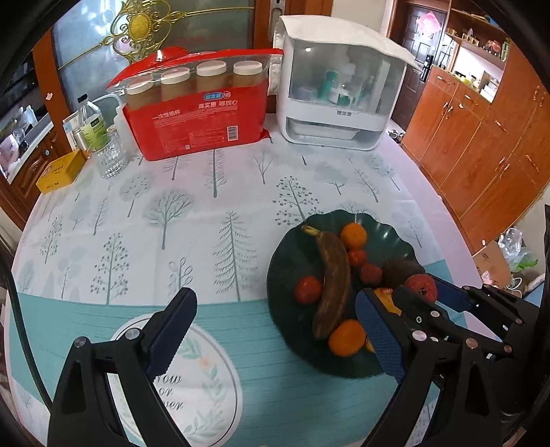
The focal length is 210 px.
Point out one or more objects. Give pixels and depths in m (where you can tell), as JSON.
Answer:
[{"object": "white cabinet-style appliance", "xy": [337, 93], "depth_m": 0.347}, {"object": "yellow box", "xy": [60, 170]}, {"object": "table", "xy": [213, 206], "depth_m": 0.339}, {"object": "white oval medallion", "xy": [179, 378], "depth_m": 0.195}, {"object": "browned banana", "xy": [332, 279], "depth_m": 0.243}, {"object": "ribbed glass", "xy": [110, 155]}]

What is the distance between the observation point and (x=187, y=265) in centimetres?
28.0

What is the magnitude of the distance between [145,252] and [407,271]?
376 mm

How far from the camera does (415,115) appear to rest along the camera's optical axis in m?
1.472

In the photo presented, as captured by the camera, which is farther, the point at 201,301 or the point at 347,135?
the point at 347,135

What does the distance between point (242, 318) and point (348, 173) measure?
34.2cm

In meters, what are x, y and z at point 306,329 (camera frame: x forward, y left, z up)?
(0.229, -0.038, -0.113)

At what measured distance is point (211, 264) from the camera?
284 mm

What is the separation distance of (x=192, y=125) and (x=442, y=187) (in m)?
1.954

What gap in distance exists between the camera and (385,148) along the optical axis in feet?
1.608

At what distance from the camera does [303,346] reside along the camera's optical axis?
21.3 cm

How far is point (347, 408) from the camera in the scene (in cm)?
18.4

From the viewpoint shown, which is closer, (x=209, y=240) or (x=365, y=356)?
(x=365, y=356)

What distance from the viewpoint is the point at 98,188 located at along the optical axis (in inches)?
13.88

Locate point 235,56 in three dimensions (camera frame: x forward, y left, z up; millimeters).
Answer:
(275, 67, 314)

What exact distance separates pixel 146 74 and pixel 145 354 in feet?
1.347

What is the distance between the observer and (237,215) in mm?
333

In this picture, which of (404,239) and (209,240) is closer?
(209,240)
